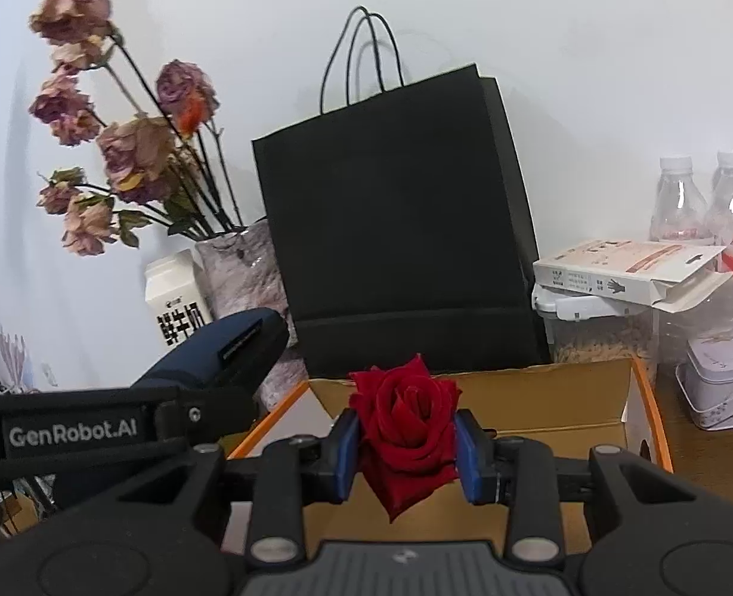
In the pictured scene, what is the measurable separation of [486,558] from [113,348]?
1.11m

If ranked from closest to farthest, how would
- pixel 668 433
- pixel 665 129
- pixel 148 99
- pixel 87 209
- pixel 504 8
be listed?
pixel 668 433 → pixel 665 129 → pixel 504 8 → pixel 87 209 → pixel 148 99

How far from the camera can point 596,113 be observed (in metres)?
0.37

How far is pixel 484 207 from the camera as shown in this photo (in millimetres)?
344

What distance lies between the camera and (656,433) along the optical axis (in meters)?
0.23

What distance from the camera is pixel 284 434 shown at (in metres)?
0.41

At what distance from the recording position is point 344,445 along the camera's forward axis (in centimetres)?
10.7

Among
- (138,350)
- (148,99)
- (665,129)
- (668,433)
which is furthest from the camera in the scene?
(138,350)

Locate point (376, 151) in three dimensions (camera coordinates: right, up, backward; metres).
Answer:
(0.007, 0.129, -0.379)

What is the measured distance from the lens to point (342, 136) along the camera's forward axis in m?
0.39

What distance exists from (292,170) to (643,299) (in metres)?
0.34

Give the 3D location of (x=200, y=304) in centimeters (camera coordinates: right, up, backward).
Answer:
(-20.4, -0.7, -51.8)

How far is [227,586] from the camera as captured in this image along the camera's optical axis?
1.83 inches

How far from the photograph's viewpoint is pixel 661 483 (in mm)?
66

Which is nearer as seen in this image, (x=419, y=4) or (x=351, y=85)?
(x=419, y=4)

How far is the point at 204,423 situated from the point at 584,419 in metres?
0.35

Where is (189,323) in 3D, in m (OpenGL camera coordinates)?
(-0.220, -0.030, -0.520)

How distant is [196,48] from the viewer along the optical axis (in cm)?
55.5

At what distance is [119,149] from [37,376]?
1543mm

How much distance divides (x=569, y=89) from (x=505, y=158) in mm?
129

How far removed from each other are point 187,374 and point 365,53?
430 millimetres

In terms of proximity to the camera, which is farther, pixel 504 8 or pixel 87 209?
pixel 87 209

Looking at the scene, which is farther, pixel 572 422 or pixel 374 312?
pixel 374 312
